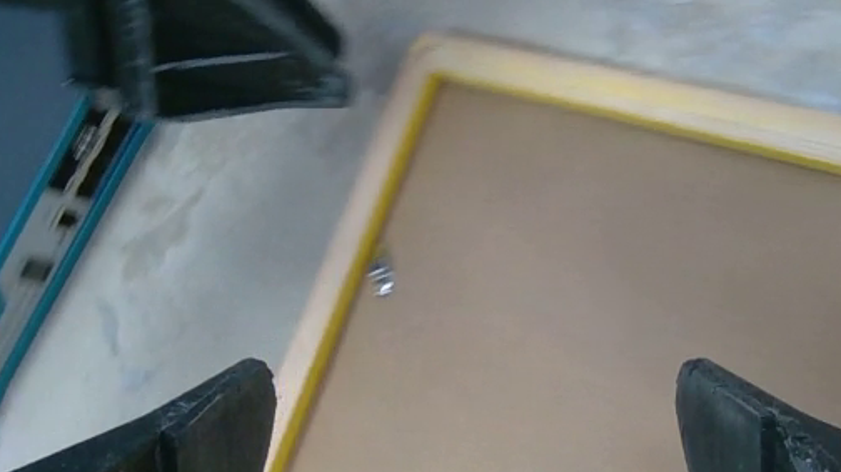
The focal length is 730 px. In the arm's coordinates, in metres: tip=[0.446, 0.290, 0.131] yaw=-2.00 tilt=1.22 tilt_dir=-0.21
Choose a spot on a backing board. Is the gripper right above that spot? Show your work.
Backing board: pixel (596, 352)
Where the gripper would land: (643, 417)
Gap right in the image ≈ -0.015 m
Gap up in the image ≈ 0.023 m
Image right, in the arm's axes = (cos(yaw), sin(yaw)) = (cos(-2.00), sin(-2.00)) = (-0.416, -0.909)
Image up, in the arm's axes = (-sin(yaw), cos(yaw)) = (0.909, -0.416)
Move = gap right × image right + gap up × image up = -0.015 × (-0.416, -0.909) + 0.023 × (0.909, -0.416) = (0.027, 0.004) m
Goal = tip + move = (0.446, 0.290) + (0.027, 0.004) = (0.473, 0.294) m
Distance to move = √(0.027² + 0.004²) = 0.027 m
Lined up (within 0.02 m)? 0.027 ≥ 0.02, so no
